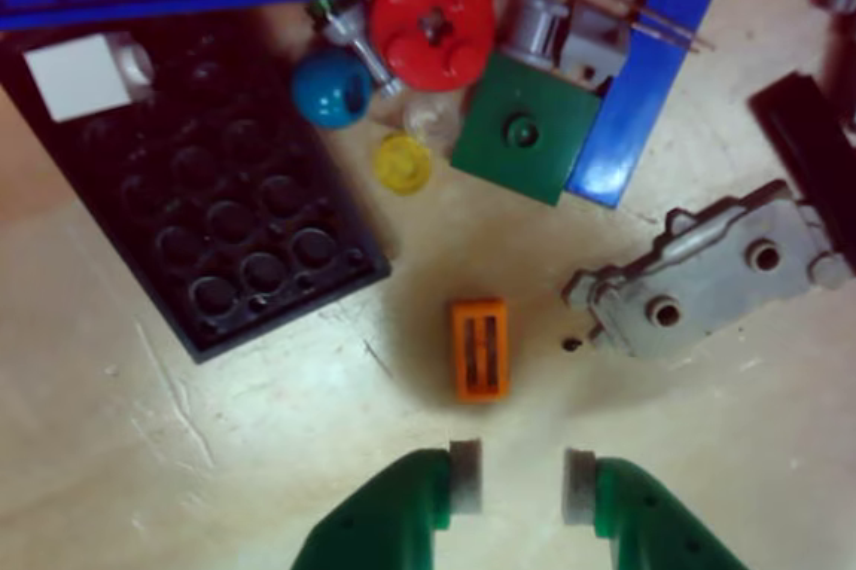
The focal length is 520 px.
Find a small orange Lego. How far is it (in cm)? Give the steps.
Location: (478, 351)
Endpoints: (478, 298), (482, 402)
Apparent size = sqrt((482 - 478)**2 + (402 - 298)**2) = 104 px
True size ~ 2.3 cm
Distance = focal length * true size / apparent size = 520 * 2.3 / 104 = 11.5 cm
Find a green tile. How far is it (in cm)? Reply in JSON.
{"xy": [524, 128], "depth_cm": 9.8}
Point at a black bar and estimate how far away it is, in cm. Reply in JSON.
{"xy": [829, 177], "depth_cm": 9.7}
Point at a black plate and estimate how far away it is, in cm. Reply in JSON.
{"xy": [195, 200], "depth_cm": 10.4}
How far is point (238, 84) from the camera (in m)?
0.10
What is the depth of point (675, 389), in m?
0.12
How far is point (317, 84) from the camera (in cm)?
9.4
